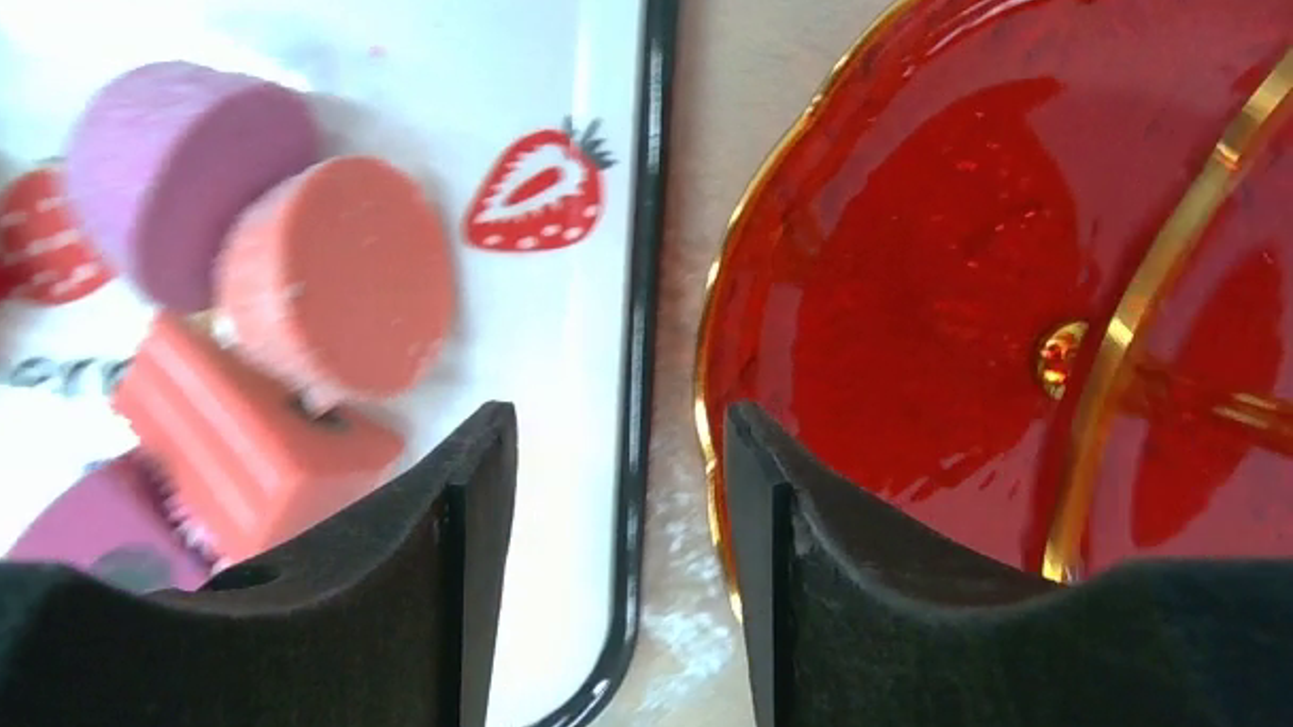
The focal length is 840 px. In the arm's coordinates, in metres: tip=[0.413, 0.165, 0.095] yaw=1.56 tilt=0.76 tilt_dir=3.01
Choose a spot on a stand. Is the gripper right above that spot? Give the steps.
Stand: at (953, 296)
Where the gripper would land: (590, 345)
Error right in the picture: about 0.100 m
Error up in the picture: about 0.012 m
Picture right, in the arm's axes = (cos(yaw), sin(yaw)) = (cos(1.56), sin(1.56)) = (0.011, 1.000)
Picture up, in the arm's axes = (-sin(yaw), cos(yaw)) = (-1.000, 0.011)
Move = error right * picture right + error up * picture up = 0.100 * (0.011, 1.000) + 0.012 * (-1.000, 0.011) = (-0.011, 0.100) m
Target = tip + move = (0.413, 0.165) + (-0.011, 0.100) = (0.402, 0.265) m
Distance to move = sqrt((-0.011)^2 + 0.100^2) = 0.101 m
Lined up (within 0.02 m)? 0.101 >= 0.02, so no
